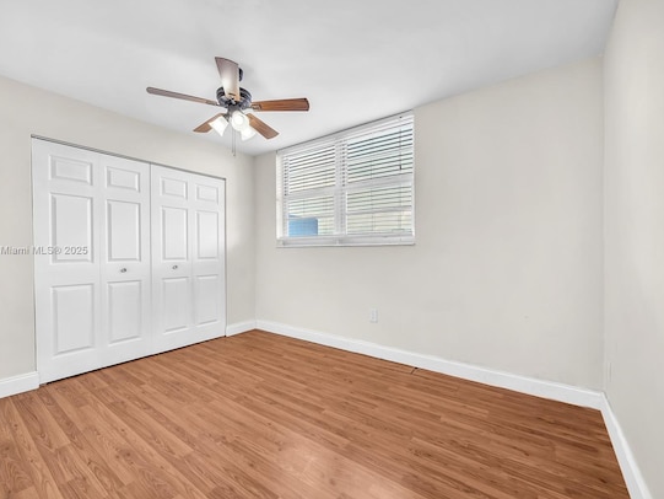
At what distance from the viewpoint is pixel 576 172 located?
217cm

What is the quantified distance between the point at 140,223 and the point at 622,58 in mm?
3896

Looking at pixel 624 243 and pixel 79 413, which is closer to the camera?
pixel 624 243

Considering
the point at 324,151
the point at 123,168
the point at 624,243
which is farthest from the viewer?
the point at 324,151

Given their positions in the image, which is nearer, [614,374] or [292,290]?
[614,374]

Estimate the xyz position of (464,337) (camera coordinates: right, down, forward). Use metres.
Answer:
(1.14, 0.76, 2.60)

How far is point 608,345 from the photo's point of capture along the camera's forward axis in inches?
77.5

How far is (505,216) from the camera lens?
243 centimetres

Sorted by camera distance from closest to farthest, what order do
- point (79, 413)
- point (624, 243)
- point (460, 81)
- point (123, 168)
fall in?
point (624, 243), point (79, 413), point (460, 81), point (123, 168)

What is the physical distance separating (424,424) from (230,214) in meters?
3.22

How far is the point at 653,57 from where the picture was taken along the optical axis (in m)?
1.20

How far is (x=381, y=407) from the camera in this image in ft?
6.93

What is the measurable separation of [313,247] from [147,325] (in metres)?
2.01

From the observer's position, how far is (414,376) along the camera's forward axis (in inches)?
103

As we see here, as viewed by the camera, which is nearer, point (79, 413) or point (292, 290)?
point (79, 413)

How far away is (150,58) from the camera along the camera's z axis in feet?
6.66

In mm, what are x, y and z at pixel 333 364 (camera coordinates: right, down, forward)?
(1, 1134, 2911)

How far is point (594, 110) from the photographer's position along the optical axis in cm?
212

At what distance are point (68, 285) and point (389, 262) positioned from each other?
9.81ft

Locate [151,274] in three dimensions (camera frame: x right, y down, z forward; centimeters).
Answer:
(-197, 27, 314)

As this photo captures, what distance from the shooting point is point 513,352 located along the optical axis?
7.85ft

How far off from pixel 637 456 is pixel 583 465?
0.28m

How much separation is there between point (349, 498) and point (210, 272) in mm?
2994
